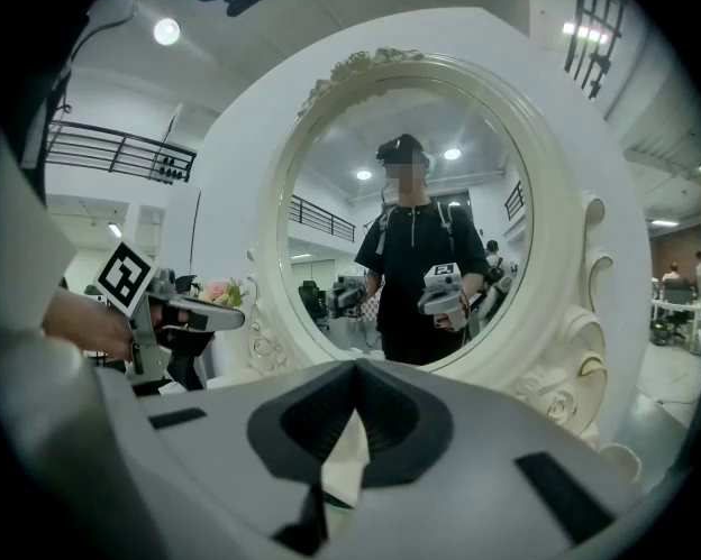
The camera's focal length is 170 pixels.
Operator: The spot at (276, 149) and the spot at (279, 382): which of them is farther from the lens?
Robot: The farther one is the spot at (276, 149).
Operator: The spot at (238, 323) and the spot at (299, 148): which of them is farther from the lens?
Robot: The farther one is the spot at (299, 148).
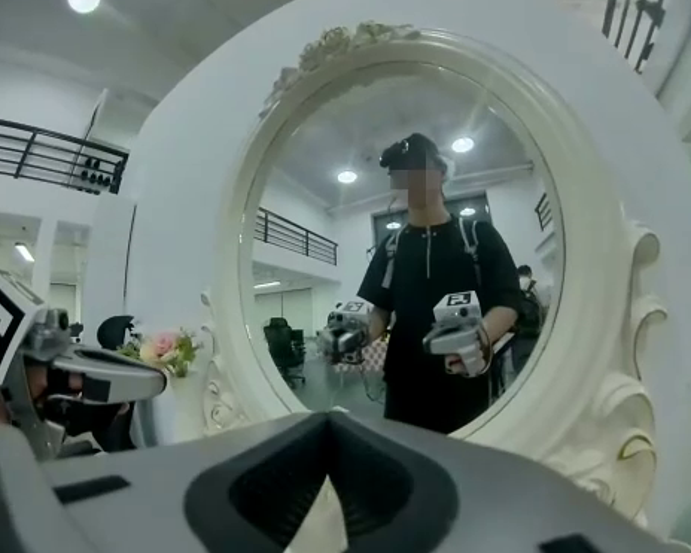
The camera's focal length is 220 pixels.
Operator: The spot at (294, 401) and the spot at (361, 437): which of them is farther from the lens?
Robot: The farther one is the spot at (294, 401).
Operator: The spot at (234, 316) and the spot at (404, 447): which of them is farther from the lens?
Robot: The farther one is the spot at (234, 316).
